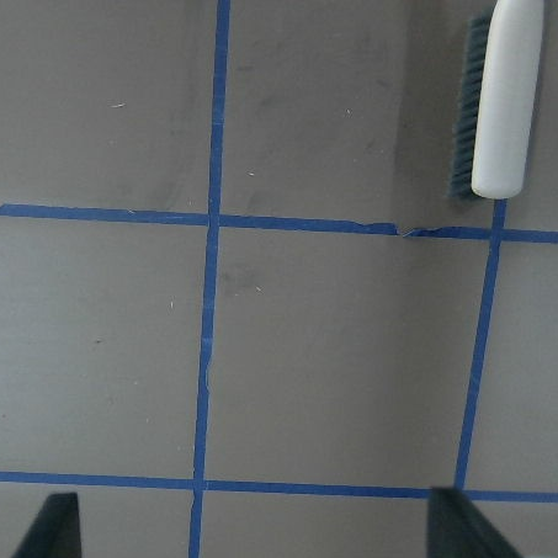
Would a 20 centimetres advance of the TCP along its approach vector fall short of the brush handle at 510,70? Yes.
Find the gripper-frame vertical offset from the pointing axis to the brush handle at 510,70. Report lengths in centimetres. The gripper should go 19.1 centimetres up.
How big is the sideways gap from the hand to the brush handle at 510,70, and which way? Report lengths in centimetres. Around 19.7 centimetres to the right.
